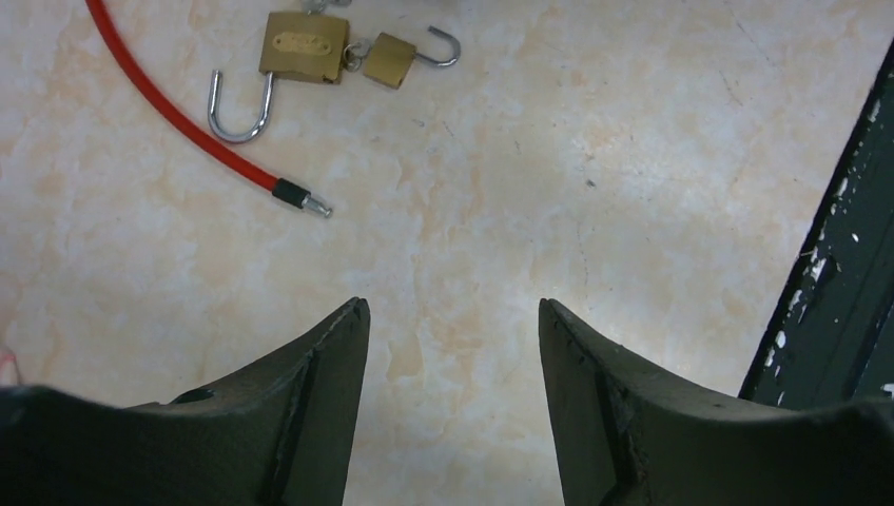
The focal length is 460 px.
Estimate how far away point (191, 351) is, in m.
0.372
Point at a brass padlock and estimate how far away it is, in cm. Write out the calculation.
Location: (306, 37)
Opposite edges: (264, 41), (342, 52)
Size in pixels = √((342 - 264)² + (52 - 41)²) = 79 px
Actual size ≈ 6.6 cm
Distance = focal length · actual size / size in pixels = 460 · 6.6 / 79 = 38.4 cm
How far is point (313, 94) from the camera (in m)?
0.375
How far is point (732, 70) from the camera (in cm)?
35.4
